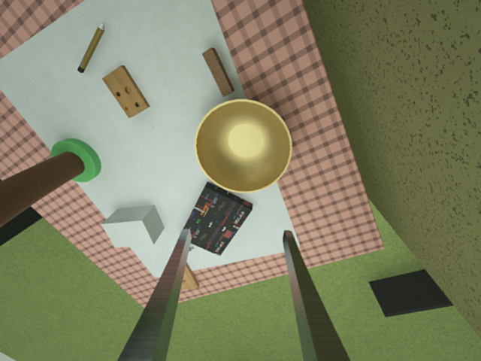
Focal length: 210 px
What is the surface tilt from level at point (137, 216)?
about 90°
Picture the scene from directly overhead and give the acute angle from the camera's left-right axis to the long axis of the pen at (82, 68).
about 45°
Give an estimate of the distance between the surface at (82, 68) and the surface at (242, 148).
about 29 cm
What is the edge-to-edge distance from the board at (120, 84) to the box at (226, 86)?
about 13 cm
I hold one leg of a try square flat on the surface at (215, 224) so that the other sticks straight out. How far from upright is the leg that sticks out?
about 0°
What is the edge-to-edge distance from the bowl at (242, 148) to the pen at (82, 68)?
about 20 cm
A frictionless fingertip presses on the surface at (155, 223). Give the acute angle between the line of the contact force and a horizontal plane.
about 0°
